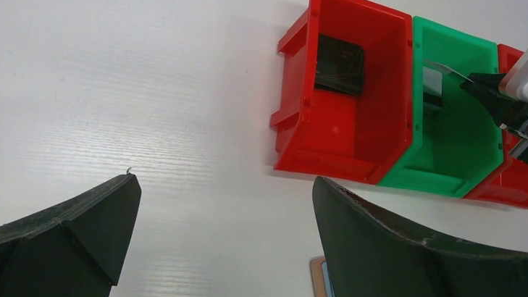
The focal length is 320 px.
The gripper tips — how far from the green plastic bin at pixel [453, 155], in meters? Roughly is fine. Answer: Around 0.36 meters.
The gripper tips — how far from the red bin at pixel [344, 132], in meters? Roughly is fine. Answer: Around 0.26 meters.
